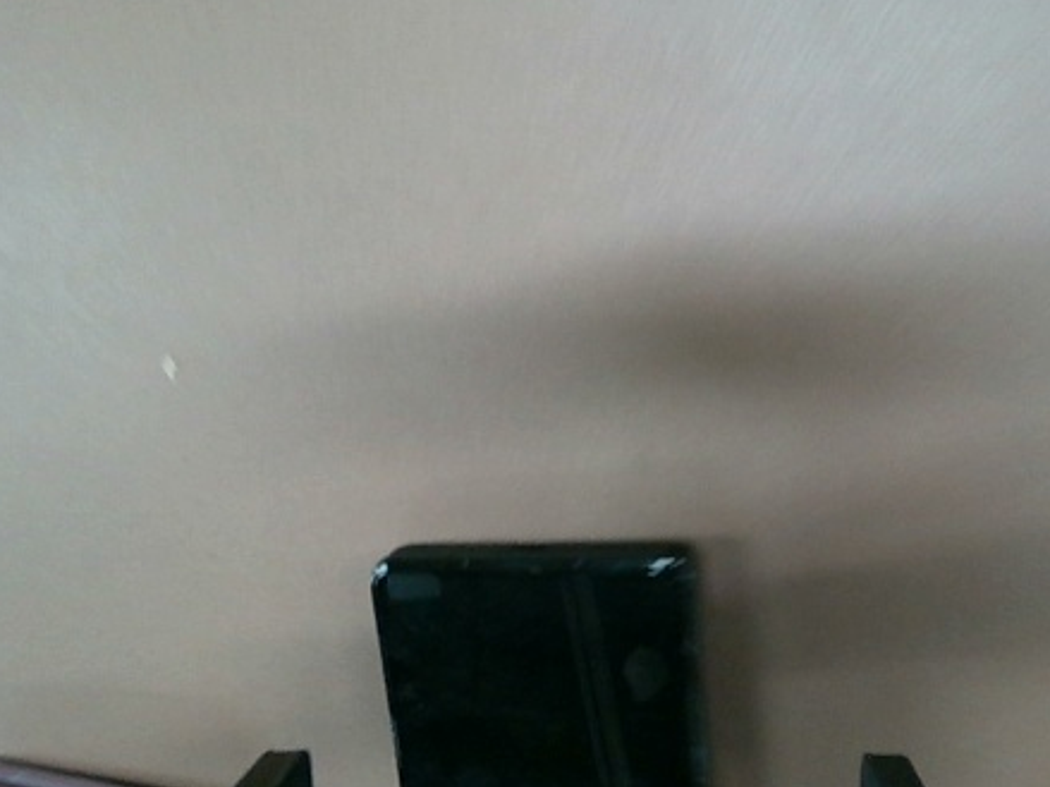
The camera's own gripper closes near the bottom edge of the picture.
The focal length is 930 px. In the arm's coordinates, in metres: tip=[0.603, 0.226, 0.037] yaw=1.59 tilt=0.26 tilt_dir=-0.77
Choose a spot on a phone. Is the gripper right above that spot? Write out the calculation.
Phone: pixel (539, 663)
Going straight down, the gripper lands at: (624, 680)
Error right in the picture ≈ -0.019 m
Error up in the picture ≈ 0.002 m
Picture right, in the arm's axes = (cos(yaw), sin(yaw)) = (cos(1.59), sin(1.59)) = (-0.019, 1.000)
Picture up, in the arm's axes = (-sin(yaw), cos(yaw)) = (-1.000, -0.019)
Move = error right × picture right + error up × picture up = -0.019 × (-0.019, 1.000) + 0.002 × (-1.000, -0.019) = (-0.002, -0.019) m
Target = tip + move = (0.603, 0.226) + (-0.002, -0.019) = (0.601, 0.207) m
Length of the move = √((-0.002)² + (-0.019)²) = 0.019 m
Lined up (within 0.02 m)? 0.019 < 0.02, so yes
